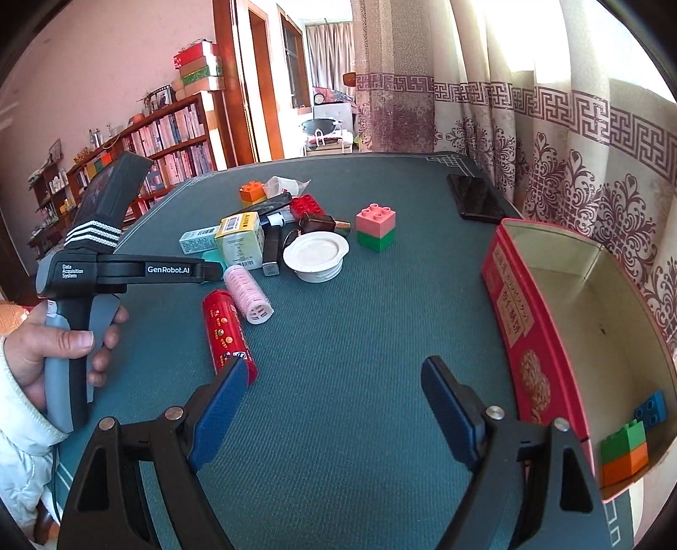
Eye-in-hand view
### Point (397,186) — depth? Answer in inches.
Close to 17 in.

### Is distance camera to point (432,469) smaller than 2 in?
No

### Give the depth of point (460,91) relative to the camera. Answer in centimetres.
I'd estimate 45 cm.

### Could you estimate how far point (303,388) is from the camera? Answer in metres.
About 0.17 m.

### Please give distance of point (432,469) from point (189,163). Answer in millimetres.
It's about 1719 mm.

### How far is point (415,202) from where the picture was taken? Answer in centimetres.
Its depth is about 38 cm.

